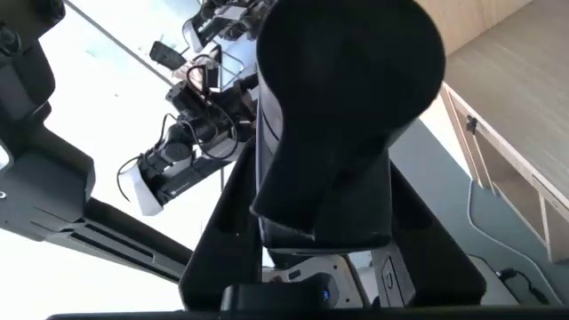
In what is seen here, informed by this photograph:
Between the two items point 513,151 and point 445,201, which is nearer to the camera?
point 513,151

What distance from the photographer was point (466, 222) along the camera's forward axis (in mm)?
1169

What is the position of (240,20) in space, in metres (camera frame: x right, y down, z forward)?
(-0.243, -0.770, 1.624)

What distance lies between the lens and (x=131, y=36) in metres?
3.295

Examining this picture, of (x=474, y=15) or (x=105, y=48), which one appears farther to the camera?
(x=105, y=48)

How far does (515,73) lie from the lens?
616 mm

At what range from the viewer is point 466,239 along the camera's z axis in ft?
3.750

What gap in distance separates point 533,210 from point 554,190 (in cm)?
62.9

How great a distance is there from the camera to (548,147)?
505 millimetres

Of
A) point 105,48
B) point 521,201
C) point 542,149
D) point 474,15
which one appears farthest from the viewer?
point 105,48

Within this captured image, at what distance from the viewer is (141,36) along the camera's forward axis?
3.322m

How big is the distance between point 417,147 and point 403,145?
0.253 feet

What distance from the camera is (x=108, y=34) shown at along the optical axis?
3.167 m

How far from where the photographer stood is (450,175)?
1.304 meters

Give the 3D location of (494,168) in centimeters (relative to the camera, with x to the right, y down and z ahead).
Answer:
(69.3, 3.7, 94.8)

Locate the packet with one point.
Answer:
(347,116)

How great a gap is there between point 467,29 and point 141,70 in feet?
11.639

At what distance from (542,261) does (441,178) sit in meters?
0.464
